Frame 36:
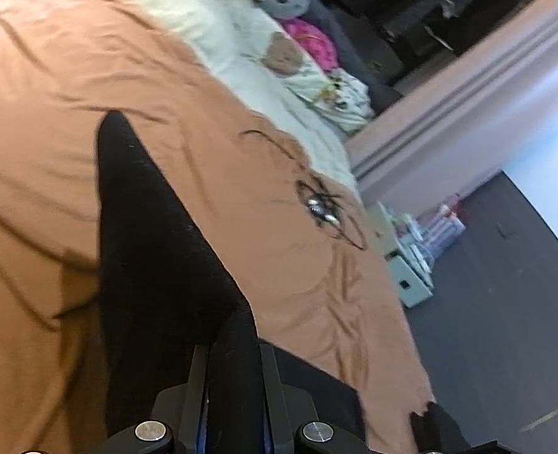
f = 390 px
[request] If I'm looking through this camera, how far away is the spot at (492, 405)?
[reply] 131.4cm
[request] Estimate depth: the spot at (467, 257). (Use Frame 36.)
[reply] 181.9cm
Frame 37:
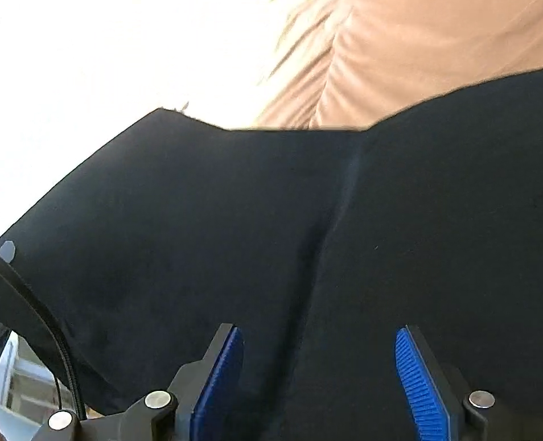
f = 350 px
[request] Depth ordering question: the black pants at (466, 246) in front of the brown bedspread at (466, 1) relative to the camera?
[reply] yes
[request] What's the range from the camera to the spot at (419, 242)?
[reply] 18.4cm
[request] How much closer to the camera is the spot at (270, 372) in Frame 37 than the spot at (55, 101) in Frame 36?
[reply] 21.7cm
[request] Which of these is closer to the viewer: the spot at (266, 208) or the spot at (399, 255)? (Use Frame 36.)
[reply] the spot at (266, 208)
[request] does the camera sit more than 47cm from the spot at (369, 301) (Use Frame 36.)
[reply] yes
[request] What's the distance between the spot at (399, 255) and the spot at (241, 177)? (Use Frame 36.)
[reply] 119.7cm
